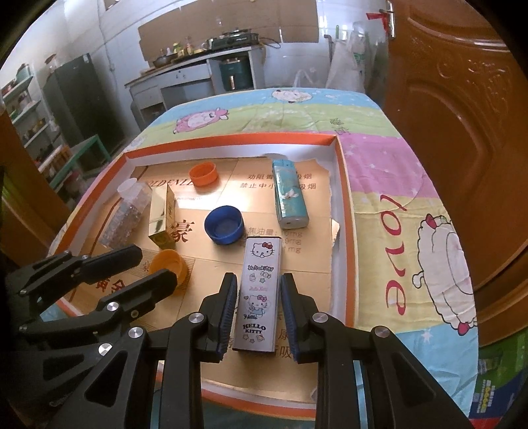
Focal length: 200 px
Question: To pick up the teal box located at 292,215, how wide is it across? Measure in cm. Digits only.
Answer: 2.2

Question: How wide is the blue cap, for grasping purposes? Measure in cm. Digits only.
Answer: 3.0

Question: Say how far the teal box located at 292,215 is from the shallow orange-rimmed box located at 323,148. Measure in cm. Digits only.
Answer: 9.7

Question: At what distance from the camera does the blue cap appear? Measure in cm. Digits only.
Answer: 15.9

